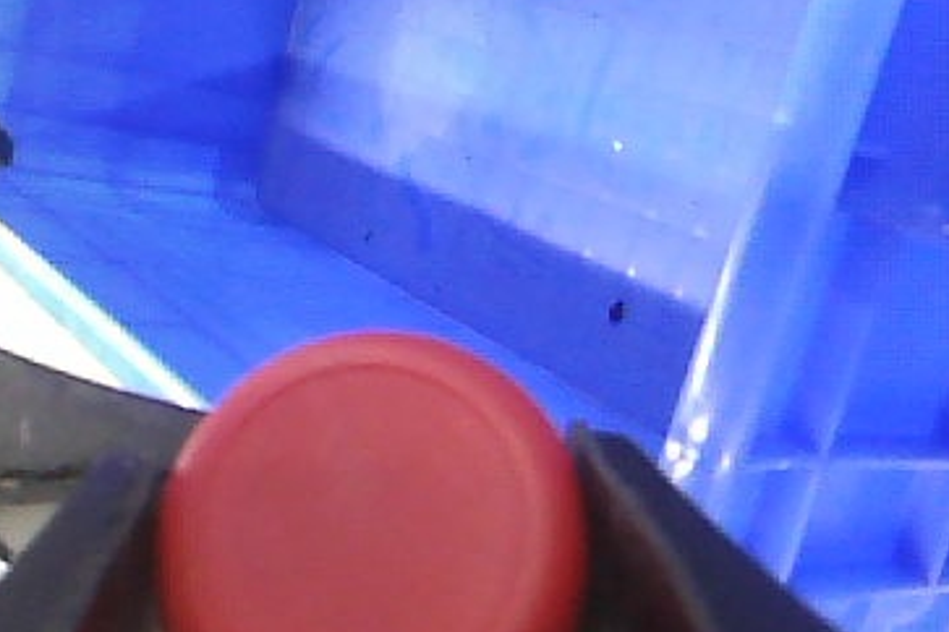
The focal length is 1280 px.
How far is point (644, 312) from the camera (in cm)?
42.1
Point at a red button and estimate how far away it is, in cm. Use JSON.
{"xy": [375, 547], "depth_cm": 9.8}
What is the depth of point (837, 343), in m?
0.213
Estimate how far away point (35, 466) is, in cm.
13.4
